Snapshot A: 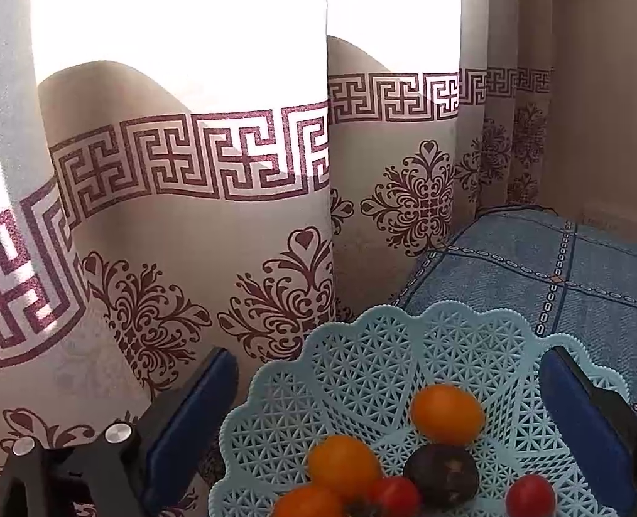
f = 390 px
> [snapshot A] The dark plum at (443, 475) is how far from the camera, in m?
0.163
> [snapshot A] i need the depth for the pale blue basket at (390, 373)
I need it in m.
0.235
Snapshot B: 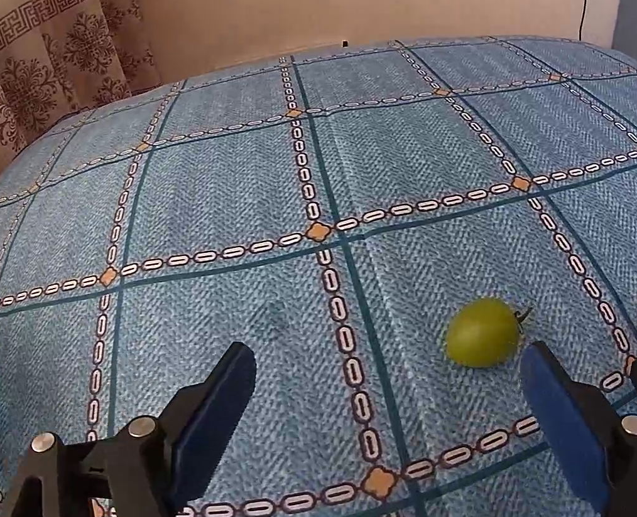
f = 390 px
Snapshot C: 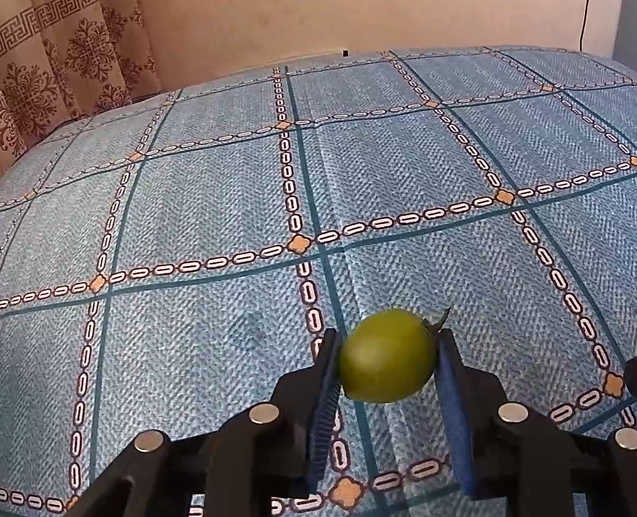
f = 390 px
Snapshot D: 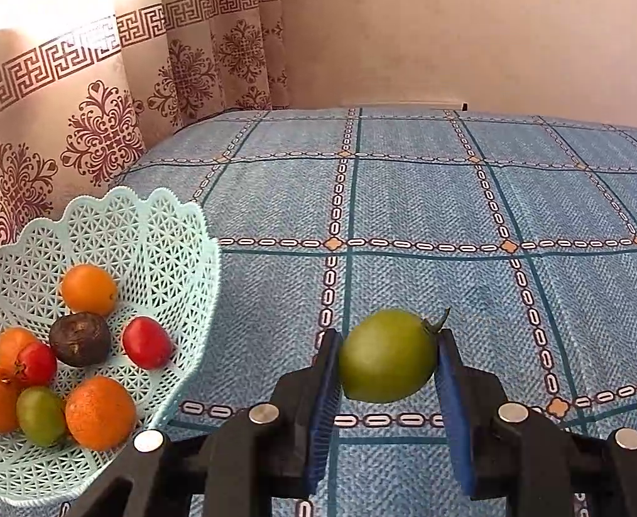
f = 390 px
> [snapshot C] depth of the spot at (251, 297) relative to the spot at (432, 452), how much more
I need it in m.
0.061
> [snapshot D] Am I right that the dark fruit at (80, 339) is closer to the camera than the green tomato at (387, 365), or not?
Nope.
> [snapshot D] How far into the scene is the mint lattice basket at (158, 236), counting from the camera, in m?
0.247
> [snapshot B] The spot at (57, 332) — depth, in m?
0.185
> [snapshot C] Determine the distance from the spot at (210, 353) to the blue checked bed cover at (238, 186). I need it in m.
0.119
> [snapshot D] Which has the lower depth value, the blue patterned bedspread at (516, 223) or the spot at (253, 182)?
blue patterned bedspread at (516, 223)
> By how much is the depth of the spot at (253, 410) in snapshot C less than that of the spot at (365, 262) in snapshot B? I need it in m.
0.110
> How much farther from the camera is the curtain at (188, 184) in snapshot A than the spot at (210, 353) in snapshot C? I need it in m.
0.042
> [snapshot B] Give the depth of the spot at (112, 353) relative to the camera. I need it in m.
0.173
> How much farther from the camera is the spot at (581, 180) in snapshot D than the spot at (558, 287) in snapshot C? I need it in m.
0.142
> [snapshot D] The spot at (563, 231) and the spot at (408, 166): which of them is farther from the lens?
spot at (408, 166)
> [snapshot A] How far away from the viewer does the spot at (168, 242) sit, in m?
0.245
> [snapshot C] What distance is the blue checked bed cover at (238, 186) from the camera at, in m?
0.252
